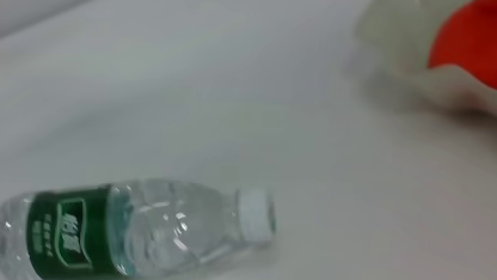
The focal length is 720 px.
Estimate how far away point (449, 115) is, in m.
0.519
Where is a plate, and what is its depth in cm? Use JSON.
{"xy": [396, 37], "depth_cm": 56.7}
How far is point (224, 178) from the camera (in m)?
0.530
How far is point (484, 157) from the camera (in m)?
0.471
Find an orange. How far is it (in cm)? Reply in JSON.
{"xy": [494, 40], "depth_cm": 48.1}
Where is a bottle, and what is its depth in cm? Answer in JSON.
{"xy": [128, 232], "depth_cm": 43.0}
